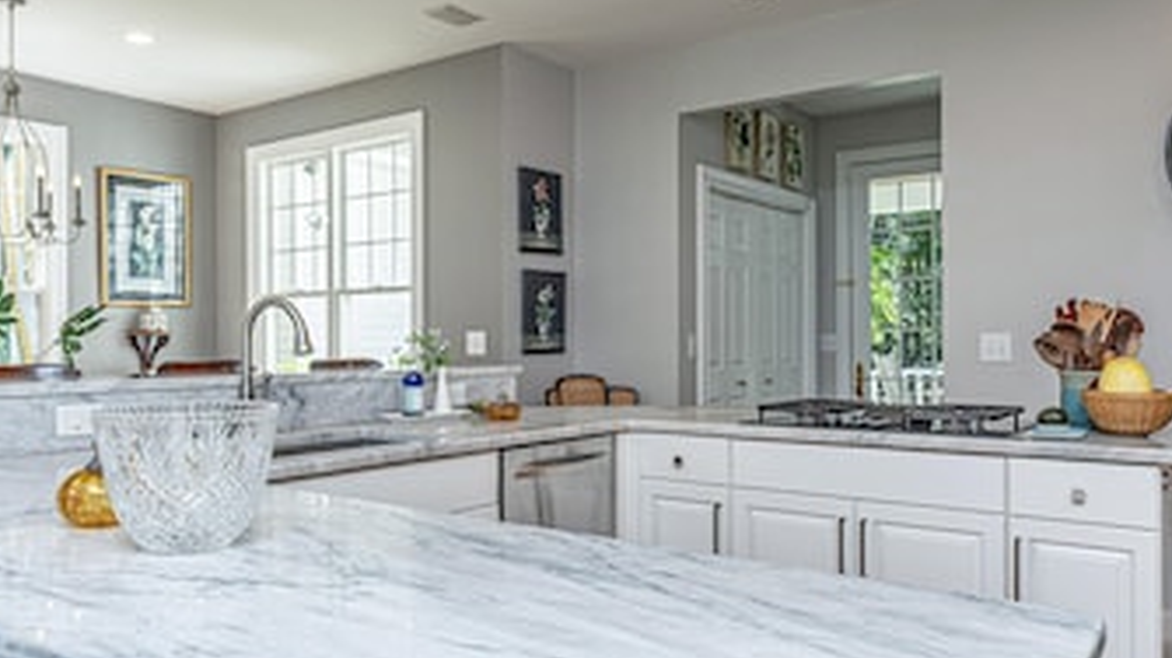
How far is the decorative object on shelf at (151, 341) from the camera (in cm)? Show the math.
Edge pixels: (148, 305), (148, 376)
Physical size ≈ 27.8 cm
Apparent size = 376 − 305 = 71 px
Focal length ≈ 990 px
Distance = focal length × physical size ÷ apparent size = 990 × 27.8 ÷ 71 = 387.6 cm
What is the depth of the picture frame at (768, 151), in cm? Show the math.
Edge pixels: (769, 110), (768, 182)
Physical size ≈ 40.6 cm
Apparent size = √((769 − 768)² + (182 − 110)²) = 72 px
Distance = focal length × physical size ÷ apparent size = 990 × 40.6 ÷ 72 = 558.2 cm
